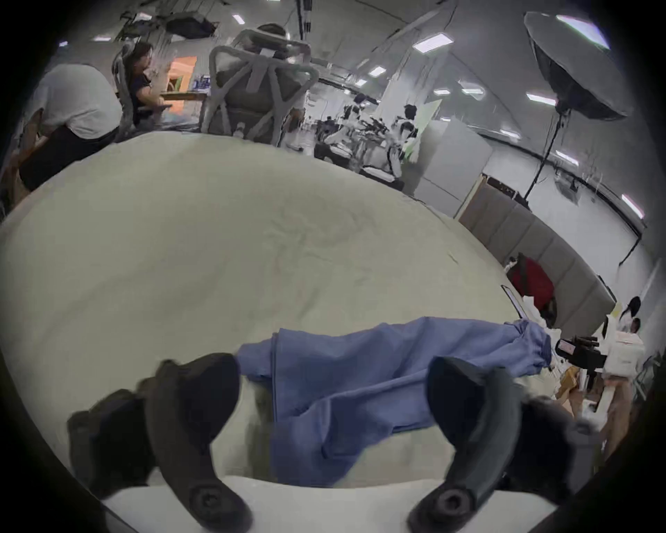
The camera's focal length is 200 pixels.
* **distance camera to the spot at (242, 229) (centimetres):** 25
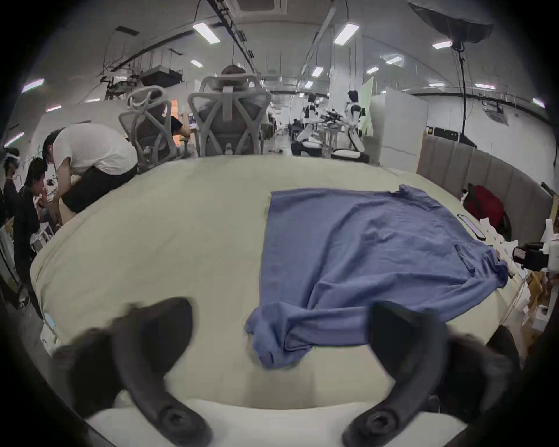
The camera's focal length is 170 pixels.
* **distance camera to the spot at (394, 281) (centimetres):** 19
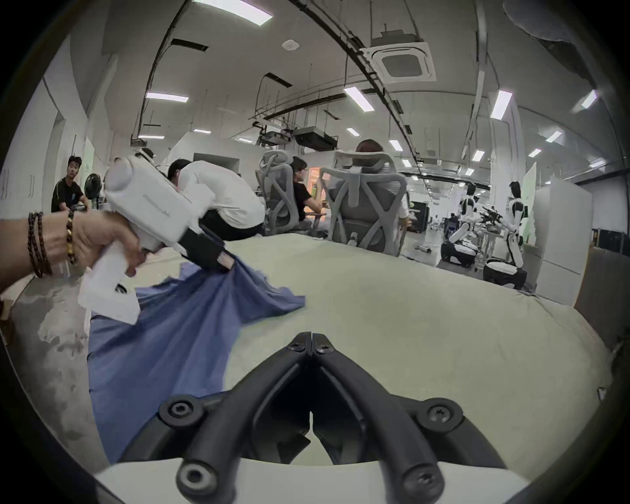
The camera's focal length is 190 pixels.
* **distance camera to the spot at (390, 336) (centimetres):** 32
